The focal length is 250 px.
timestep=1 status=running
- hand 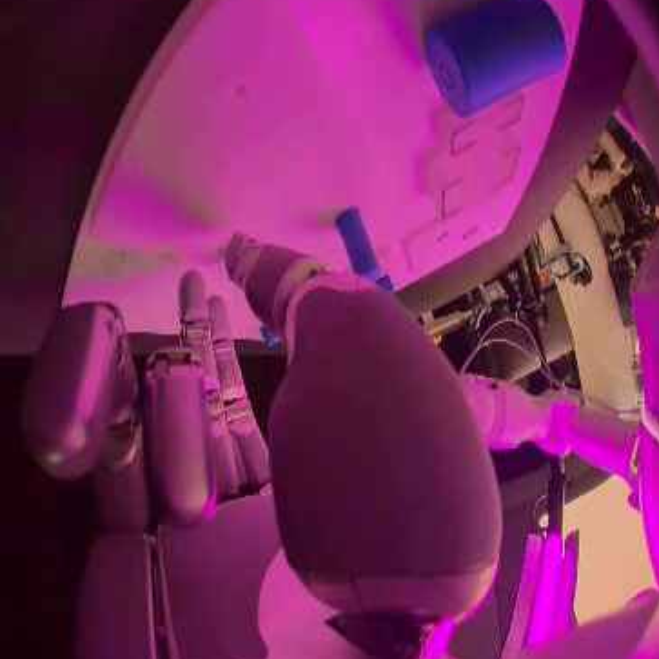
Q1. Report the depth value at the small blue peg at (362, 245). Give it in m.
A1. 0.140 meters

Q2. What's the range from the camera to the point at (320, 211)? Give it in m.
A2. 0.153 meters

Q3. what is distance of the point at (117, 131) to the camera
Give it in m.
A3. 0.058 meters

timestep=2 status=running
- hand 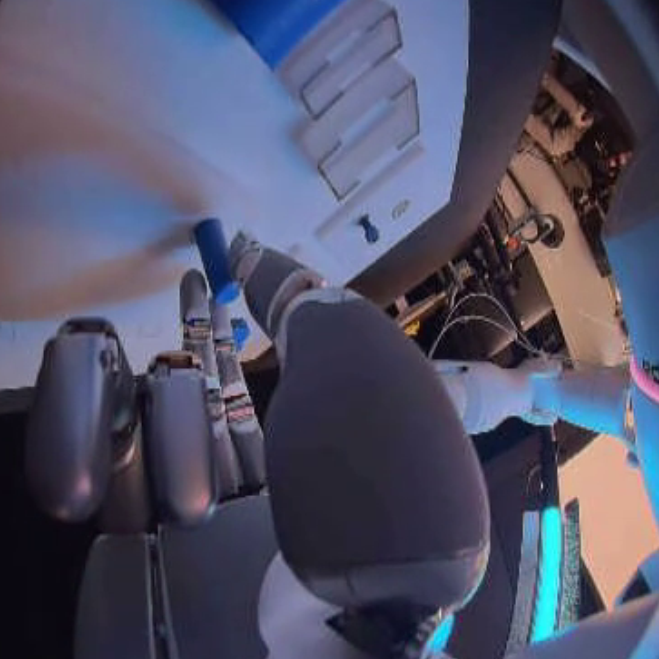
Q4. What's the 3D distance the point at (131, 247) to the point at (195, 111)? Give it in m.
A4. 0.071 meters

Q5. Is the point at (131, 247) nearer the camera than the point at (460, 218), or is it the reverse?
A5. The point at (131, 247)

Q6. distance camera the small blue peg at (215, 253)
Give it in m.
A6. 0.112 meters

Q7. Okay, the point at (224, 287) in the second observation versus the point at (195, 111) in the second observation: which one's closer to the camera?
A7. The point at (195, 111) in the second observation

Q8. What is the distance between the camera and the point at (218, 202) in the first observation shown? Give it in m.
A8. 0.111 meters

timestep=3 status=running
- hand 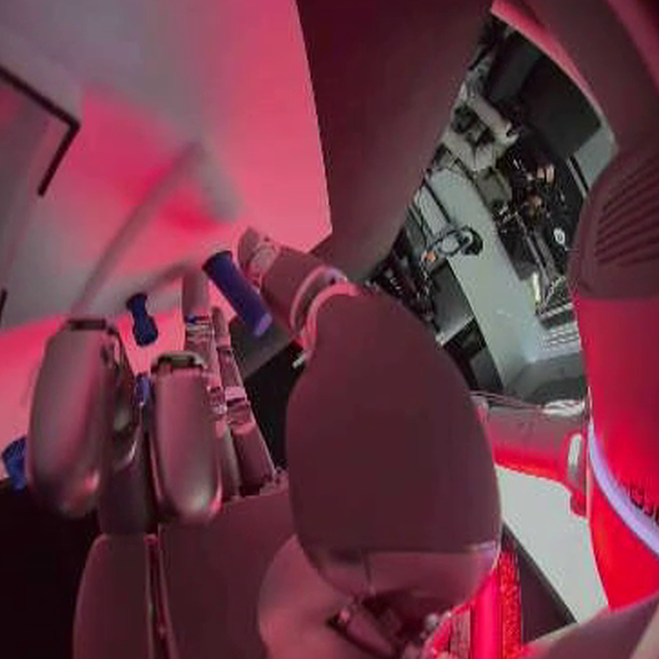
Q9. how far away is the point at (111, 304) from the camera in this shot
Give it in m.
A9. 0.089 meters

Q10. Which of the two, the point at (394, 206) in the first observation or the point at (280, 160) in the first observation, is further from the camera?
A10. The point at (394, 206) in the first observation

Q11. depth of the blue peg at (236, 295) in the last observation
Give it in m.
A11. 0.123 meters

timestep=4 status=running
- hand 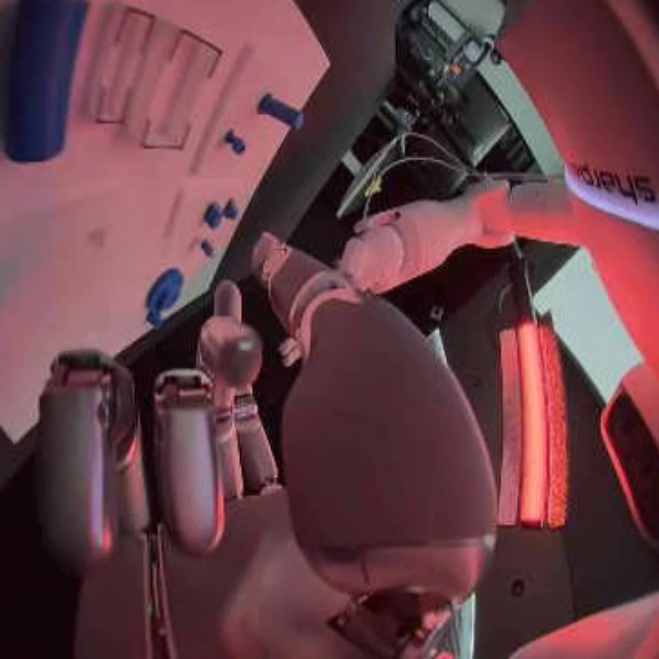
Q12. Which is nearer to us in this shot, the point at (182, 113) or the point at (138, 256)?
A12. The point at (182, 113)

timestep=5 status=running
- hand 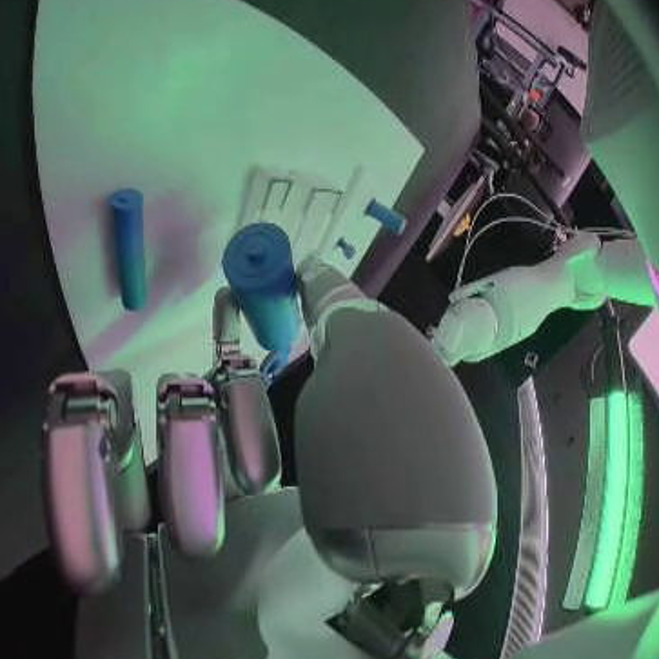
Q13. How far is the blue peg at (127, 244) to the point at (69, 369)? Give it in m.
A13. 0.086 meters

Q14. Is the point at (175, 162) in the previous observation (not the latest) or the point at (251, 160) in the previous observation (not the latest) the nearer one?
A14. The point at (175, 162) in the previous observation (not the latest)

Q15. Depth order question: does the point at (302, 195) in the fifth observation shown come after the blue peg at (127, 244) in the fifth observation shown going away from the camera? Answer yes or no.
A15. Yes

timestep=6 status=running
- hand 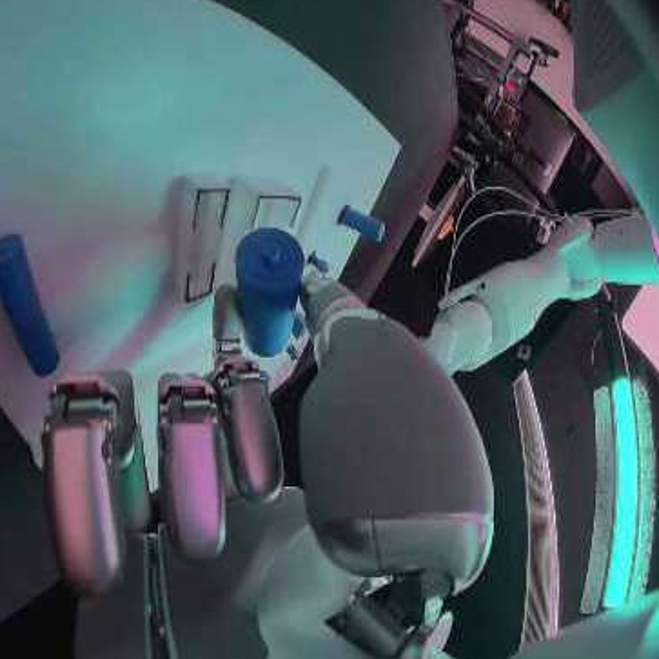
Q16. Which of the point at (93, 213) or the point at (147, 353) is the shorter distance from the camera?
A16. The point at (93, 213)

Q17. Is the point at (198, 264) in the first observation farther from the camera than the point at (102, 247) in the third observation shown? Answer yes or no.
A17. Yes

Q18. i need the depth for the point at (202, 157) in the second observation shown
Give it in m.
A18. 0.095 meters

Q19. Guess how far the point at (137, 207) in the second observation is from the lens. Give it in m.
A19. 0.089 meters

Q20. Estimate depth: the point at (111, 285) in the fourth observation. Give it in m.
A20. 0.177 meters

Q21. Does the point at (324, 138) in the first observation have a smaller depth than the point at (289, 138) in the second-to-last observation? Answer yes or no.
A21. Yes

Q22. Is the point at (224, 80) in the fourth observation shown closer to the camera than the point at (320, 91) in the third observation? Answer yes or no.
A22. No

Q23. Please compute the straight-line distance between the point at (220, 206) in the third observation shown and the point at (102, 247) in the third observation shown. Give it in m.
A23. 0.058 meters

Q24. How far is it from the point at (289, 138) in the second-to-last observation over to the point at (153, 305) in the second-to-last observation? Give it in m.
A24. 0.120 meters

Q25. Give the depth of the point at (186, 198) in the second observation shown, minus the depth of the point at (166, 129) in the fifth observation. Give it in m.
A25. 0.032 meters

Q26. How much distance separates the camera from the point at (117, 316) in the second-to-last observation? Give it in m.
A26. 0.103 meters

